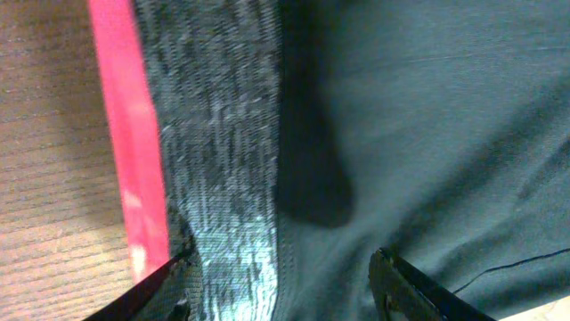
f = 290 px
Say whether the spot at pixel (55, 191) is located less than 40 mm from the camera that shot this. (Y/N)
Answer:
N
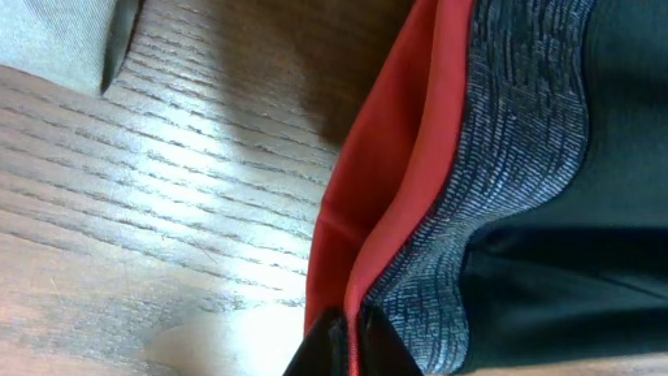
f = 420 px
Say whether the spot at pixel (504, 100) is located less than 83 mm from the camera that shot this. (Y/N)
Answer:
N
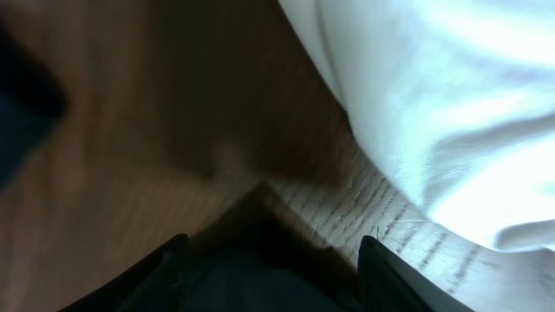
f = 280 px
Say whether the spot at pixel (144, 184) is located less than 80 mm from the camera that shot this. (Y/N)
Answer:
N
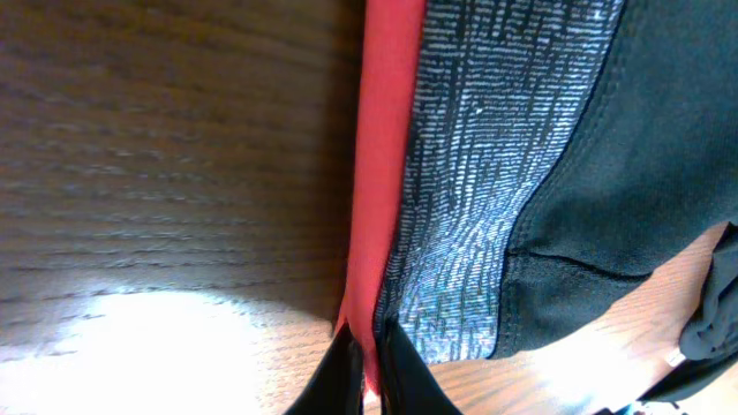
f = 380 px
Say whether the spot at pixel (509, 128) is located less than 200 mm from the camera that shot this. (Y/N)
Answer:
Y
